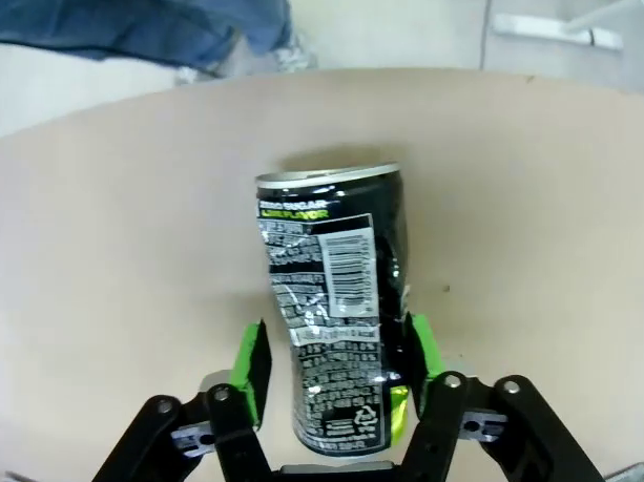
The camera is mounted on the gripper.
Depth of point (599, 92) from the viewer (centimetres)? 13.4
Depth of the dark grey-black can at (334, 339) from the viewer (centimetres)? 13.2
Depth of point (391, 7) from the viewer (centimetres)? 83.8
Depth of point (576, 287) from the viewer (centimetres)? 15.7
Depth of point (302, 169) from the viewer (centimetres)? 15.2
